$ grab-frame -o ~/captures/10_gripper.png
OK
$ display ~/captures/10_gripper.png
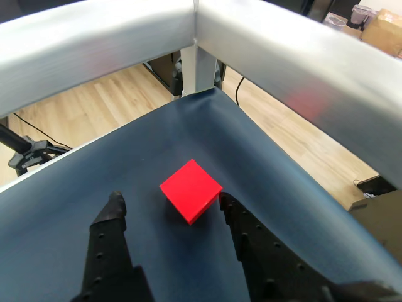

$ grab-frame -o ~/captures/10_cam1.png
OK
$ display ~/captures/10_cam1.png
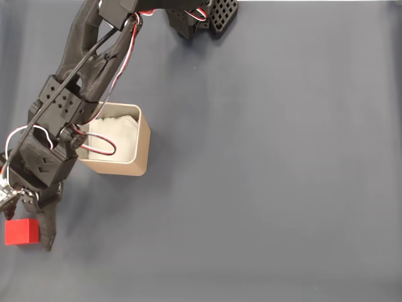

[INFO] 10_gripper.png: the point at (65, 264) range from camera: 0.139m
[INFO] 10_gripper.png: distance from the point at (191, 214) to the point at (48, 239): 0.090m
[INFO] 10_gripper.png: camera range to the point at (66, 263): 0.140m
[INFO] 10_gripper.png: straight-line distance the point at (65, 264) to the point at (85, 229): 0.026m
